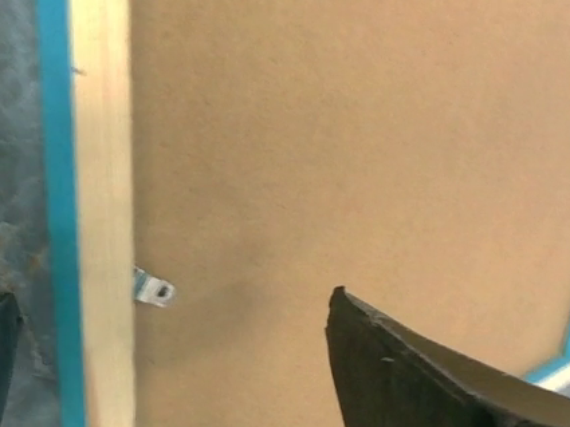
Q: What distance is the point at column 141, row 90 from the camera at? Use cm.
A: 14.1
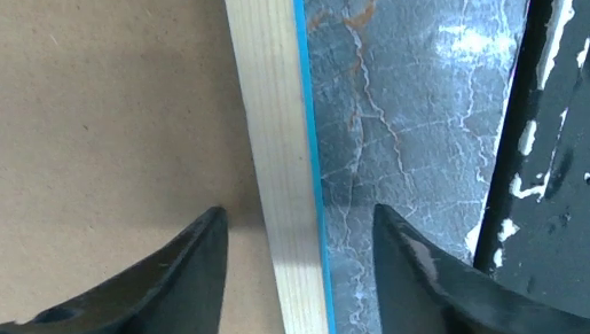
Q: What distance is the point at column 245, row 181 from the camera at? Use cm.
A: 14.8
